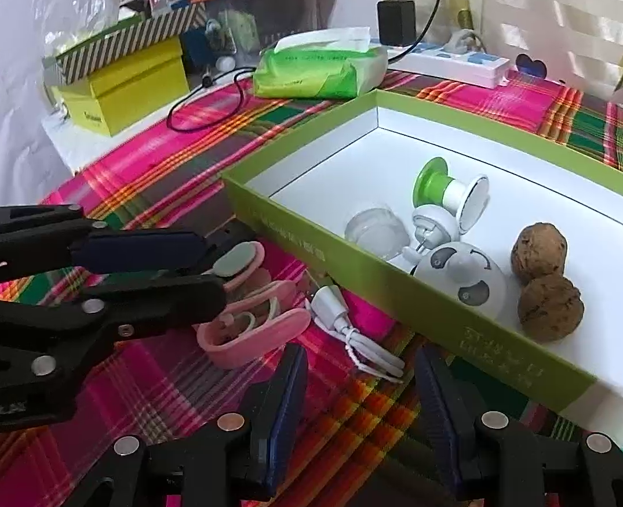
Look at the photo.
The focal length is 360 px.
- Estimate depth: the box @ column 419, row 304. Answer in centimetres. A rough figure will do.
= 13
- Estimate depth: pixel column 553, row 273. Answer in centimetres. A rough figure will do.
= 13
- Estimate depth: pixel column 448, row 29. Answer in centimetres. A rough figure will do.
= 41
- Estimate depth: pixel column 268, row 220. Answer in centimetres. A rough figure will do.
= 18
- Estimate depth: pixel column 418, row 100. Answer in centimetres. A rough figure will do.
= 23
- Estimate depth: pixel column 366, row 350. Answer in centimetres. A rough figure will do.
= 13
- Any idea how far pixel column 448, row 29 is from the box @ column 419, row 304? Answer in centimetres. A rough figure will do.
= 47
